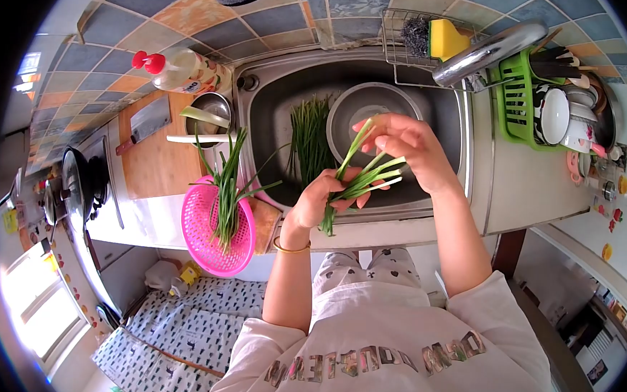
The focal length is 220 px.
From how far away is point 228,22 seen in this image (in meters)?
0.263

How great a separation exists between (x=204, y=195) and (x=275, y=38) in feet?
1.304

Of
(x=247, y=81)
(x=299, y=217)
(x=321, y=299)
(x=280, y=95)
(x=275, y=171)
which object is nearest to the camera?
(x=299, y=217)

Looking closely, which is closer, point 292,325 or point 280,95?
point 292,325

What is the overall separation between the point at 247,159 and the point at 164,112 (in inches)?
11.51

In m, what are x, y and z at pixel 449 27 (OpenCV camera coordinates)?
(0.196, -0.255, 0.209)

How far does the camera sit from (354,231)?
52.9 centimetres

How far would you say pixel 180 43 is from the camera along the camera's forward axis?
10.94 inches

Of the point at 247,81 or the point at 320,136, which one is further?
the point at 320,136

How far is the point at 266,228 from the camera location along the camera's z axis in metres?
0.530

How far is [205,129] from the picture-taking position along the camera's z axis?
1.521 feet

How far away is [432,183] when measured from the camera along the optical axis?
0.775 feet

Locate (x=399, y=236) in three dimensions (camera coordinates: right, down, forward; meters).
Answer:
(0.214, 0.103, 0.518)

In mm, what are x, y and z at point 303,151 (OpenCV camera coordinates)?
(-28, -125, 622)

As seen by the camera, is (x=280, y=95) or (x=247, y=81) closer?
(x=247, y=81)

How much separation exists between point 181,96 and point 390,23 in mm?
510

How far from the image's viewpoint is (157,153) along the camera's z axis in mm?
510

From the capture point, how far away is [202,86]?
0.376 m

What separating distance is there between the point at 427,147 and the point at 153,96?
68.5 cm

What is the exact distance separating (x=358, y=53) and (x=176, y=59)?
0.374 meters

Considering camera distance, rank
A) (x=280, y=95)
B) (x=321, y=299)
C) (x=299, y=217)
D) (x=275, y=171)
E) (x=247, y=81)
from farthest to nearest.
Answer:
(x=275, y=171), (x=280, y=95), (x=321, y=299), (x=247, y=81), (x=299, y=217)

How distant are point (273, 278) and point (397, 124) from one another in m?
0.292

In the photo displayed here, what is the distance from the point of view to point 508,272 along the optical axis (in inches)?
48.79
